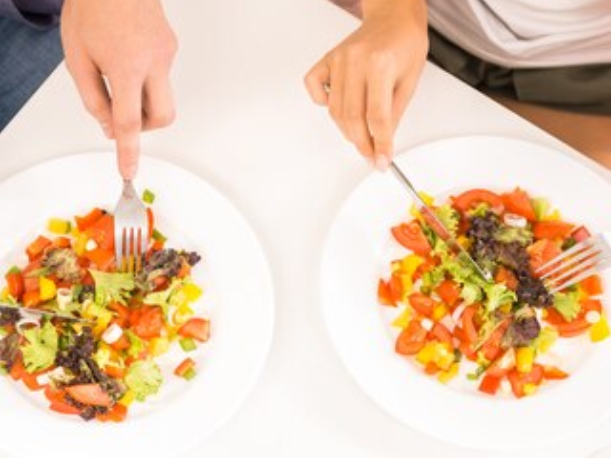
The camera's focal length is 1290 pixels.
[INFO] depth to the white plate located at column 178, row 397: 97.7 cm
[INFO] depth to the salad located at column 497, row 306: 102.0 cm
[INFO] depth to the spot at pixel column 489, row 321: 101.5 cm
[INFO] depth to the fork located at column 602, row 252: 101.3 cm
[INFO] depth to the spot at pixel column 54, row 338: 98.3 cm
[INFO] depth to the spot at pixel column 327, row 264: 102.6 cm
